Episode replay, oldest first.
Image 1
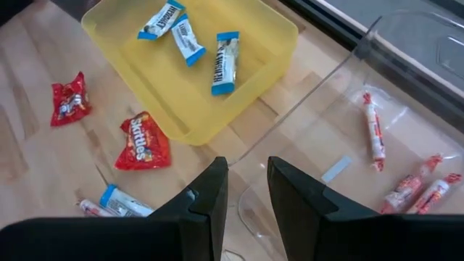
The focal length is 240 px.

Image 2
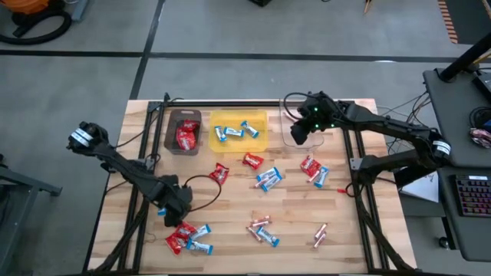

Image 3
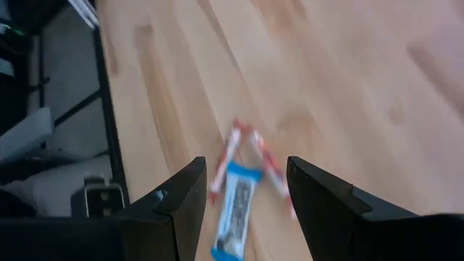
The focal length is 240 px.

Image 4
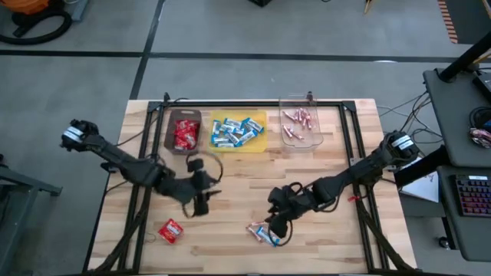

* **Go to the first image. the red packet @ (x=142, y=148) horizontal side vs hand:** left
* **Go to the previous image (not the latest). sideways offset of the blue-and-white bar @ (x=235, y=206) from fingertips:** left: 0.007 meters
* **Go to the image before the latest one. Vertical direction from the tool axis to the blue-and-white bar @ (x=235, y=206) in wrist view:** down
